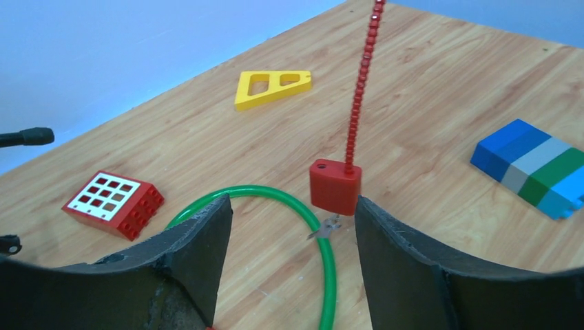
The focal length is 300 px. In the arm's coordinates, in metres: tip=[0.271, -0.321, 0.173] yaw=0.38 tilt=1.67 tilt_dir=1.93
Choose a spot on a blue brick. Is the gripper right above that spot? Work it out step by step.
Blue brick: pixel (516, 128)
Where the gripper would land: (325, 308)
Gap right in the picture ≈ 0.222 m
Gap up in the picture ≈ 0.165 m
Picture right, in the arm's axes = (cos(yaw), sin(yaw)) = (cos(0.38), sin(0.38)) = (0.929, 0.371)
Picture up, in the arm's axes = (-sin(yaw), cos(yaw)) = (-0.371, 0.929)
Move = gap right × picture right + gap up × picture up = 0.222 × (0.929, 0.371) + 0.165 × (-0.371, 0.929) = (0.145, 0.236) m
Target = tip + move = (0.271, -0.321) + (0.145, 0.236) = (0.416, -0.085) m
Length of the move = √(0.145² + 0.236²) = 0.277 m
Lined up (within 0.02 m)? 0.277 ≥ 0.02, so no
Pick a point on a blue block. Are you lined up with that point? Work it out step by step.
Blue block: pixel (534, 137)
Where the gripper would land: (325, 308)
Gap right in the picture ≈ 0.233 m
Gap up in the picture ≈ 0.148 m
Picture right, in the arm's axes = (cos(yaw), sin(yaw)) = (cos(0.38), sin(0.38)) = (0.929, 0.371)
Picture up, in the arm's axes = (-sin(yaw), cos(yaw)) = (-0.371, 0.929)
Move = gap right × picture right + gap up × picture up = 0.233 × (0.929, 0.371) + 0.148 × (-0.371, 0.929) = (0.162, 0.224) m
Target = tip + move = (0.271, -0.321) + (0.162, 0.224) = (0.433, -0.097) m
Length of the move = √(0.162² + 0.224²) = 0.276 m
Lined up (within 0.02 m)? 0.276 ≥ 0.02, so no
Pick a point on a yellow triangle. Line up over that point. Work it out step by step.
Yellow triangle: pixel (278, 92)
Where the gripper would land: (325, 308)
Gap right in the picture ≈ -0.052 m
Gap up in the picture ≈ 0.326 m
Picture right, in the arm's axes = (cos(yaw), sin(yaw)) = (cos(0.38), sin(0.38)) = (0.929, 0.371)
Picture up, in the arm's axes = (-sin(yaw), cos(yaw)) = (-0.371, 0.929)
Move = gap right × picture right + gap up × picture up = -0.052 × (0.929, 0.371) + 0.326 × (-0.371, 0.929) = (-0.169, 0.284) m
Target = tip + move = (0.271, -0.321) + (-0.169, 0.284) = (0.102, -0.037) m
Length of the move = √((-0.169)² + 0.284²) = 0.330 m
Already lined up (within 0.02 m)? 0.330 ≥ 0.02, so no
